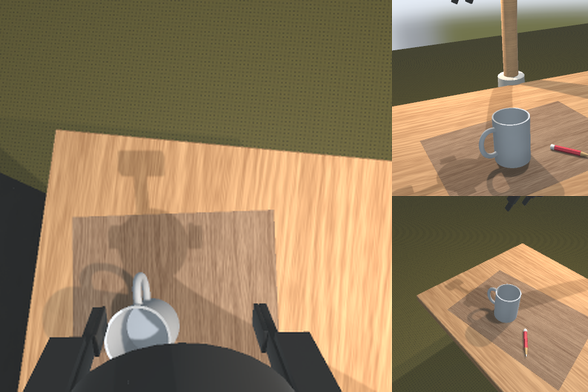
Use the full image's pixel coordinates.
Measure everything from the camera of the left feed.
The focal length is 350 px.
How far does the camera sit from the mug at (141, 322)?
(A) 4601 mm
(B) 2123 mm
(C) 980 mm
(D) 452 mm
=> (D) 452 mm
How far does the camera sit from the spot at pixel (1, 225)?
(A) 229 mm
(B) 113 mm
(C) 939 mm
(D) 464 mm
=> (C) 939 mm
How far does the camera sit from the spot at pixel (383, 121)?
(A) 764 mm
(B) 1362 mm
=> (B) 1362 mm
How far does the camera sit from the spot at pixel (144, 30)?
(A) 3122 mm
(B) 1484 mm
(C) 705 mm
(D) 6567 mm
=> (B) 1484 mm
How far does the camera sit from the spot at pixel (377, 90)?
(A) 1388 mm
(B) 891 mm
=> (A) 1388 mm
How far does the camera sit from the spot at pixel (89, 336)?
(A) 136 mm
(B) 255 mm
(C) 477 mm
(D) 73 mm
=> (A) 136 mm
